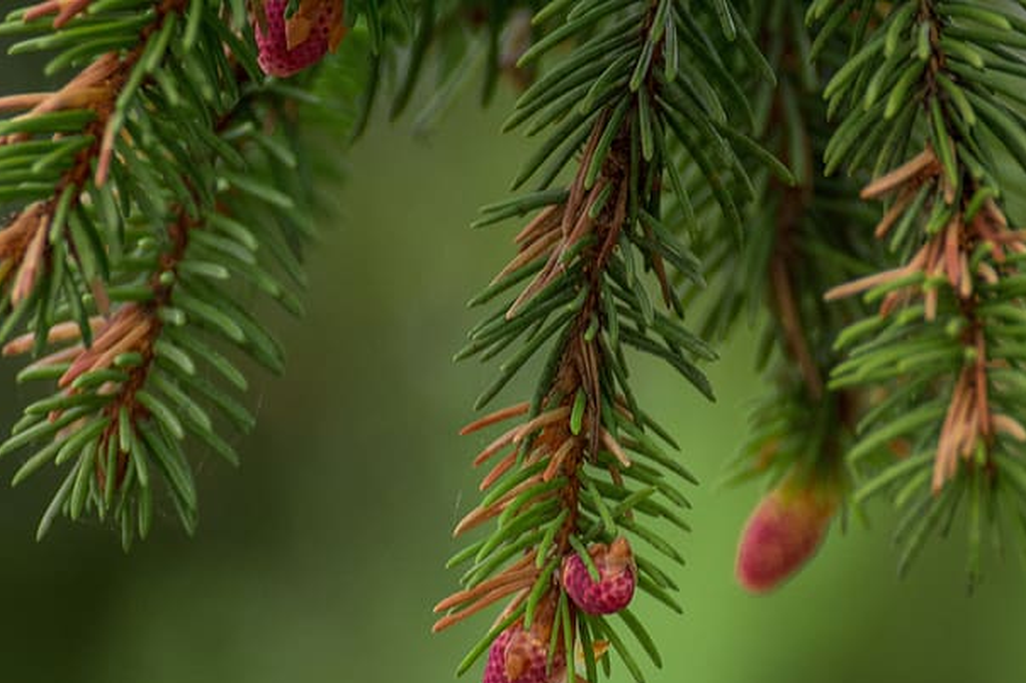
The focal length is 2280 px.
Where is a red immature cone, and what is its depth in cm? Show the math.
Pixel: (783, 534)
Edge pixels: (744, 587), (823, 485)
Size in the image = √((823 − 744)² + (587 − 485)²) = 129 px
Actual size ≈ 2.1 cm
Depth = focal length × actual size ÷ size in the image = 2280 × 2.1 ÷ 129 = 37.1 cm
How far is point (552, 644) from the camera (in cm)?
28.2
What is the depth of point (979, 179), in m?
0.287
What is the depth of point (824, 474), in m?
0.379
